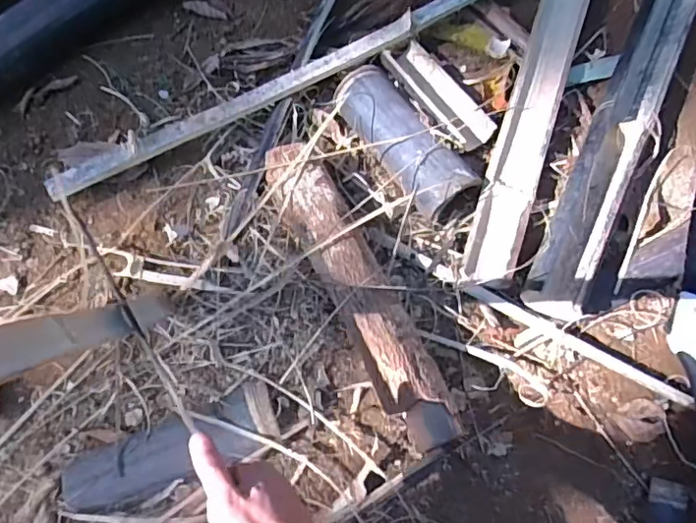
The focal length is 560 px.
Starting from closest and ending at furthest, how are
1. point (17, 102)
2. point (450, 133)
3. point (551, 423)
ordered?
point (551, 423) < point (450, 133) < point (17, 102)

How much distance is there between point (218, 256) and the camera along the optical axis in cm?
72.6

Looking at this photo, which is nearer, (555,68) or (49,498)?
(49,498)

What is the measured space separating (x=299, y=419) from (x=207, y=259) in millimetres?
235

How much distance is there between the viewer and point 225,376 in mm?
692

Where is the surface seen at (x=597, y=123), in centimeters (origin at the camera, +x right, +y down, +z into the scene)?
(33.5, -18.6, 75.1)

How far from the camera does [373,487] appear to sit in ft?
2.046

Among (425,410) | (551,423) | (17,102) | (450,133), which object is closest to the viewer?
(425,410)

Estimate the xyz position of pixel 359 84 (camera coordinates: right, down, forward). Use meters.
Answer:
(0.017, -0.260, 0.820)

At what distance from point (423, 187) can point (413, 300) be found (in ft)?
0.494

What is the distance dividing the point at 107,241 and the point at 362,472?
46.0 centimetres

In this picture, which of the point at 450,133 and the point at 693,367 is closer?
the point at 693,367

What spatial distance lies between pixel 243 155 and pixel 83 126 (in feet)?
0.885

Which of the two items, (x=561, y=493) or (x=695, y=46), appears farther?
(x=695, y=46)

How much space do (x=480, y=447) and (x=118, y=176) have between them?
61.7cm

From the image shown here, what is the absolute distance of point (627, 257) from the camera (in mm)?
731

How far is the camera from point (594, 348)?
2.271ft

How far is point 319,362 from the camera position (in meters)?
0.693

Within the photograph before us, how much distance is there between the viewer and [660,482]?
62.8cm

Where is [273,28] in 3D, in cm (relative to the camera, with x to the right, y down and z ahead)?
(-12.4, -38.9, 93.2)

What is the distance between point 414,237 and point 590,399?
0.986 feet

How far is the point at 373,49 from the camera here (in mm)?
846

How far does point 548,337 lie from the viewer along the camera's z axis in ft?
2.304
